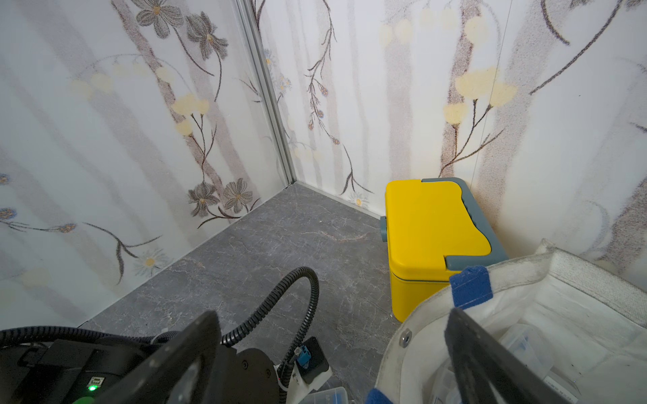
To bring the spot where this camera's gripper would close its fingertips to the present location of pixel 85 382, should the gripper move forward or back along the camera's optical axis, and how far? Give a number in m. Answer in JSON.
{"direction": "forward", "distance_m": 0.068}

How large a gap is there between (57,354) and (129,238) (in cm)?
55.1

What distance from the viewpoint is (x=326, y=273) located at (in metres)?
0.528

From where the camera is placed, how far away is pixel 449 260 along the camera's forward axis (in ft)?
1.050

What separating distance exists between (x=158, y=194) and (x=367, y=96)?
0.597 m

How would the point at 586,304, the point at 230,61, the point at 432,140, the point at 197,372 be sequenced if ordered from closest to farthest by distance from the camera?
the point at 197,372
the point at 586,304
the point at 432,140
the point at 230,61

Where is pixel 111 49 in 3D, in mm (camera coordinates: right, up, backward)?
(-458, 288, -479)

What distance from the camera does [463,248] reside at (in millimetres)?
333

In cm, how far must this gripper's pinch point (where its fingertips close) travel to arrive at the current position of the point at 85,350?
21.0

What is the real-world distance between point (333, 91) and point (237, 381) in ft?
1.844

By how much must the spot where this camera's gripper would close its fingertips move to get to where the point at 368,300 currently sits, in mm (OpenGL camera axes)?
(82, -146, -365)

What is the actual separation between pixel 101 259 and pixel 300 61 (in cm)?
69.3

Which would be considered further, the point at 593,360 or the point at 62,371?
the point at 593,360

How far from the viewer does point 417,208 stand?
0.417 metres

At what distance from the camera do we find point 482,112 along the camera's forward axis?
0.395m

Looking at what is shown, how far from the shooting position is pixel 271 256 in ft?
1.951

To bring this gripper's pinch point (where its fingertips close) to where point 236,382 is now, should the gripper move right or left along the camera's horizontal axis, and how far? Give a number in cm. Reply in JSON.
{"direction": "left", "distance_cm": 7.2}

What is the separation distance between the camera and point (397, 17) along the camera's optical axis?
41.1cm

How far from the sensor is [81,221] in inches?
20.73

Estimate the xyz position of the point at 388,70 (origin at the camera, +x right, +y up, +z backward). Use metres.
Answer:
(0.123, 0.240, -0.465)

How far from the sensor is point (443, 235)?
0.360m

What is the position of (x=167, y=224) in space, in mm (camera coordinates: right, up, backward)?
(-463, -76, -655)

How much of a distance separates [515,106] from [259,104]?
0.658 meters

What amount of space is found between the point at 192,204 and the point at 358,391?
622mm

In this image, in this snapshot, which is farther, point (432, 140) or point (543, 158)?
point (432, 140)

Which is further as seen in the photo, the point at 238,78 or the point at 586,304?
the point at 238,78

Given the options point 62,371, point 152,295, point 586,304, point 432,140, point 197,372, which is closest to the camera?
point 197,372
